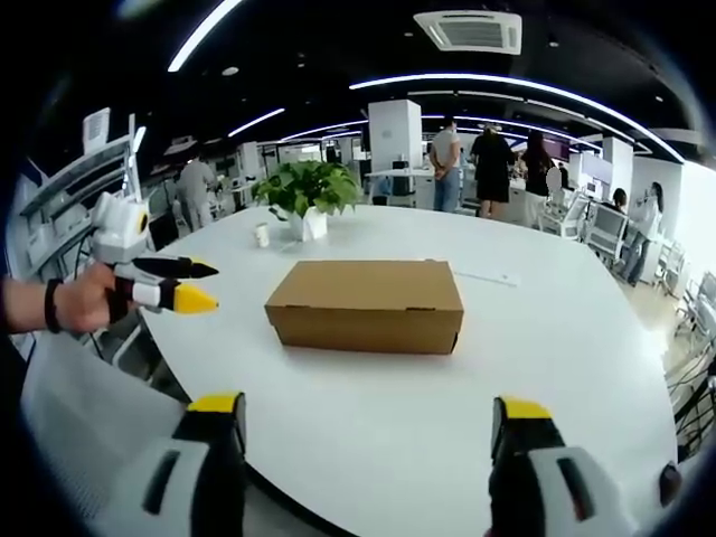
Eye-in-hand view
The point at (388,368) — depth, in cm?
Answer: 34.0 centimeters
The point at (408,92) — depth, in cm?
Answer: 394.1 centimeters
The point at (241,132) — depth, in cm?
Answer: 463.7 centimeters
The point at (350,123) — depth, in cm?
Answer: 507.9 centimeters
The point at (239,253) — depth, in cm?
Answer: 80.9 centimeters
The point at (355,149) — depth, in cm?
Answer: 545.3 centimeters
